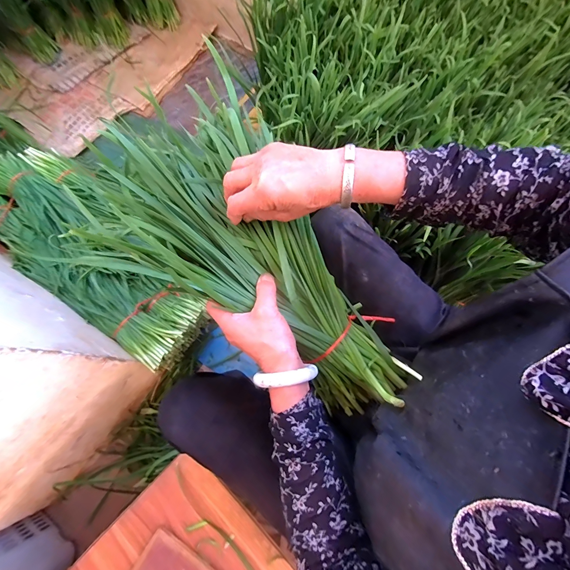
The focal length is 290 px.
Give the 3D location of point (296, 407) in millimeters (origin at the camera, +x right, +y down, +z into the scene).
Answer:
(12, 125, 294)

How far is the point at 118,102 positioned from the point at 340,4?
102.0 cm

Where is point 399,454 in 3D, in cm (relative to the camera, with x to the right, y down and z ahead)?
(10.2, 15.2, 25.7)

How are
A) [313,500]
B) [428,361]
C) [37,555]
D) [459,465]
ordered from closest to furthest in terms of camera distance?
[459,465] → [313,500] → [428,361] → [37,555]

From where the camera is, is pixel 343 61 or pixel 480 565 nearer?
pixel 480 565

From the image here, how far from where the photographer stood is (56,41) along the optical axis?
135.9 cm

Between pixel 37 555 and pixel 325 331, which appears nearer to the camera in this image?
pixel 325 331

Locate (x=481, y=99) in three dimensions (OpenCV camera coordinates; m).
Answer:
(0.395, -0.374, 0.577)

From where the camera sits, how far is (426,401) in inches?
10.93

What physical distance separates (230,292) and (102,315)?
0.538 meters

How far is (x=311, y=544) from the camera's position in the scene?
0.270 metres

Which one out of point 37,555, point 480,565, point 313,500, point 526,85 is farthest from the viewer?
point 37,555

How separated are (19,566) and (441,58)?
1.436 metres

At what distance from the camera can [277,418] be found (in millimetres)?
295

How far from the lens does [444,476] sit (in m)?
0.227

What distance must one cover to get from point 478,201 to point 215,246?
0.275m

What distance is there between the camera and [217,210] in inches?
13.68

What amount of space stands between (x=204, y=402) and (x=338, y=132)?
51.9 cm

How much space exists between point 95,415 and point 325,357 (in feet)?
1.918

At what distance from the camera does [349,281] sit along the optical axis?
476 mm

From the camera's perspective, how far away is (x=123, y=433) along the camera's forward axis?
0.804 m

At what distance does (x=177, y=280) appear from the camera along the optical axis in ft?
0.999

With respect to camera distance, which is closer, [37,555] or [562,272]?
[562,272]
